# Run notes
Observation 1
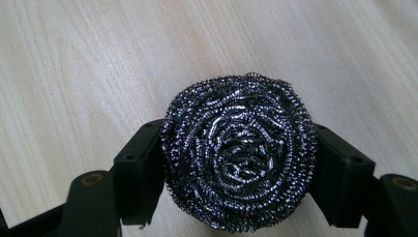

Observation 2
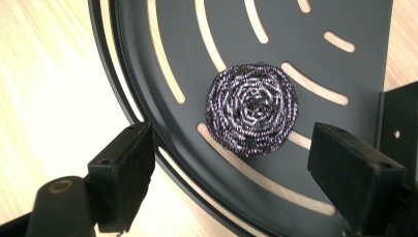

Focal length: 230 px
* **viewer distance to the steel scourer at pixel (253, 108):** 134 mm
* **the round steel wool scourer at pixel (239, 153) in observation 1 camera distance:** 61 mm
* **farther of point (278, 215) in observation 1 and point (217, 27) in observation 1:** Point (217, 27) in observation 1
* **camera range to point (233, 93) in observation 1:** 63 mm
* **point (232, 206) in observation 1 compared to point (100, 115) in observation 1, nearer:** Point (232, 206) in observation 1
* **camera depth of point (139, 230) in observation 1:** 115 mm
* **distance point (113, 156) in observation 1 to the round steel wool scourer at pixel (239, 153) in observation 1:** 82 mm
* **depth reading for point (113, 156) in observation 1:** 118 mm
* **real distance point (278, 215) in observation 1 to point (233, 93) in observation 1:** 37 mm
